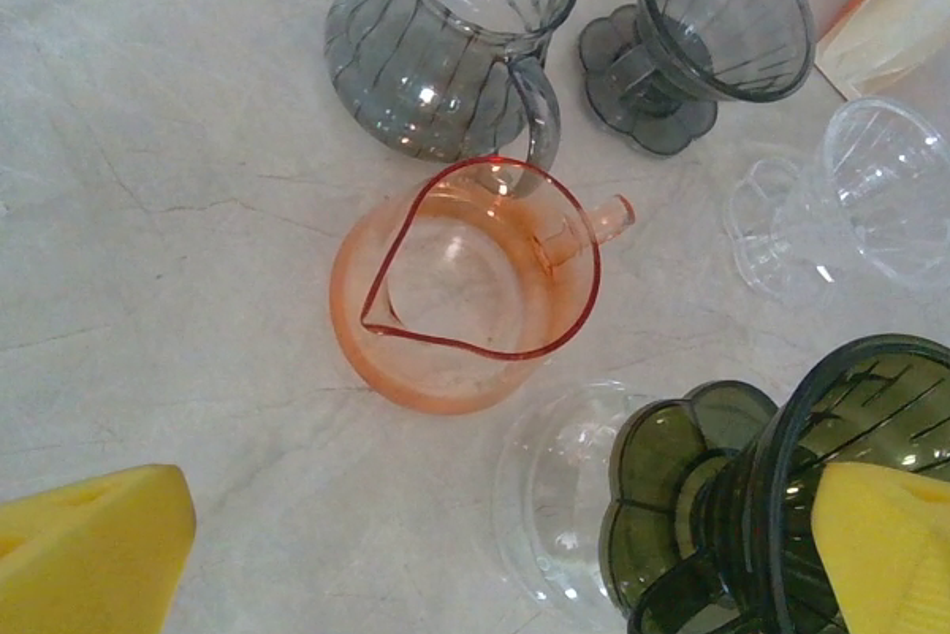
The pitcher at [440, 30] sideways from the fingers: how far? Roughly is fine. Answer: 0.02 m left
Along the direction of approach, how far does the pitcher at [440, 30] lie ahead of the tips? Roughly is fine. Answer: 0.19 m
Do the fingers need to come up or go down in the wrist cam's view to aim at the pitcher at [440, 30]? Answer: Up
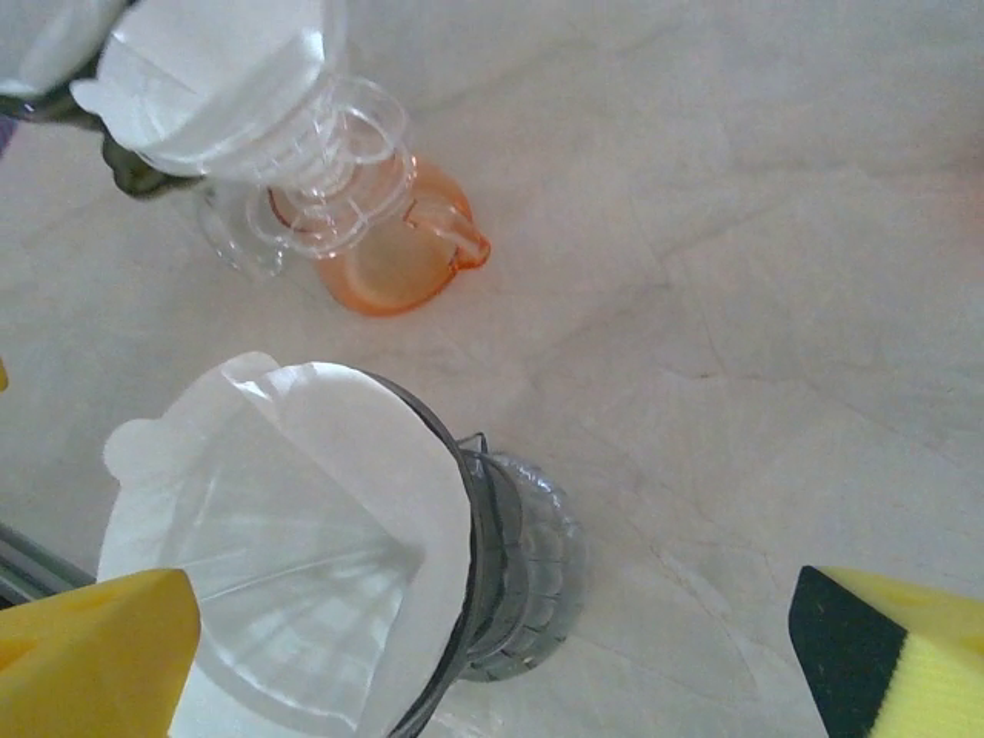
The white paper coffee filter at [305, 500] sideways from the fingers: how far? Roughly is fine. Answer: 0.06 m left
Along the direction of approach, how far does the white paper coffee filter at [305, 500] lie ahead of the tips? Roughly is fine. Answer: 0.09 m
